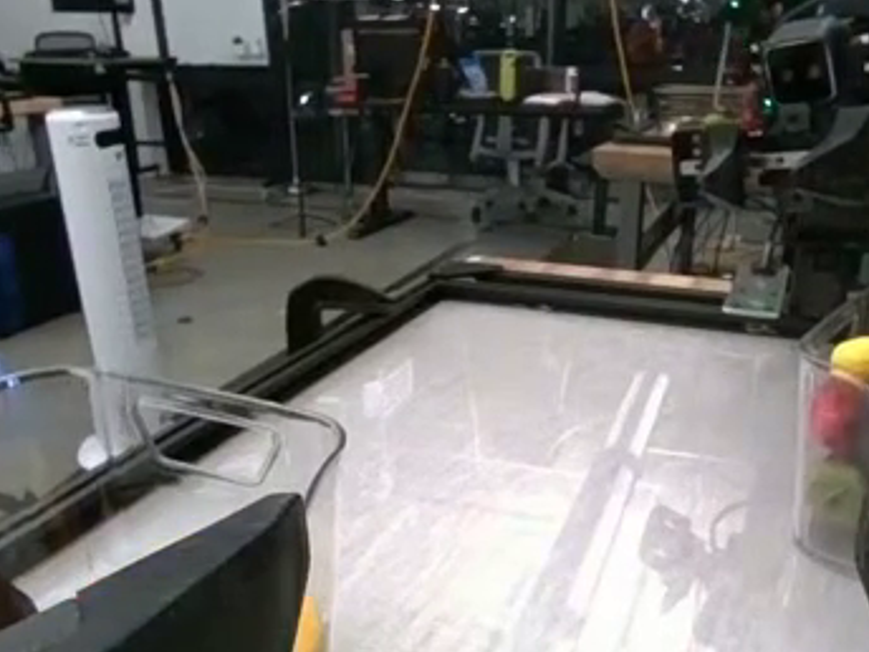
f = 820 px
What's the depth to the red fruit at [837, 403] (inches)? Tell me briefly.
The z-distance from the camera to the red fruit at [837, 403] is 15.3 inches.
